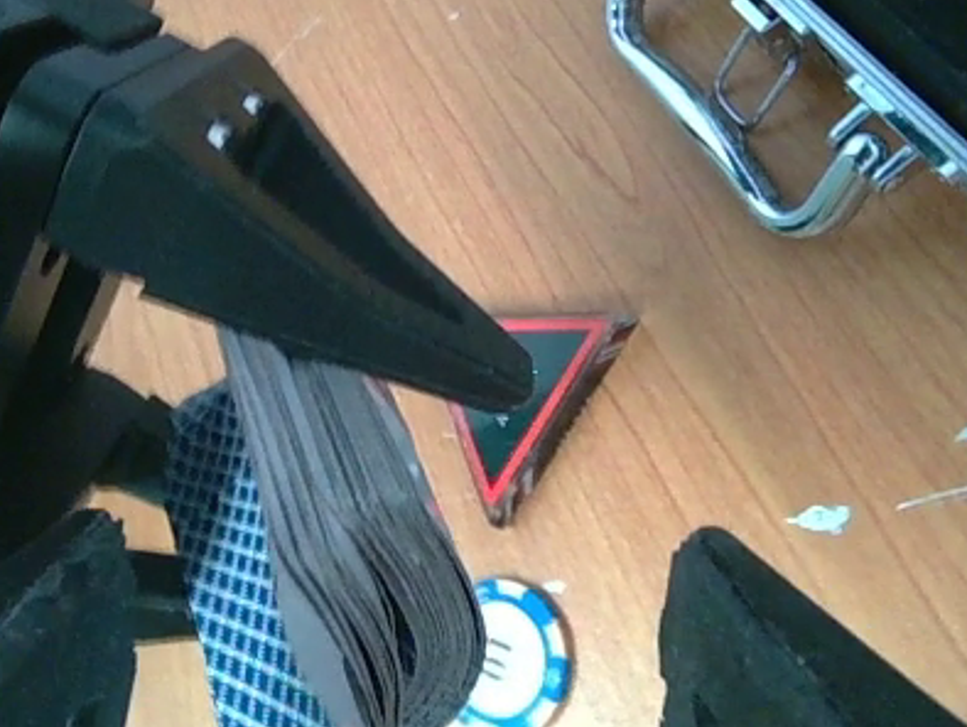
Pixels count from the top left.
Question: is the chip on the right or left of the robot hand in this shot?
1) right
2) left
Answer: 1

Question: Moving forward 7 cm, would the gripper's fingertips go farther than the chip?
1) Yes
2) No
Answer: 2

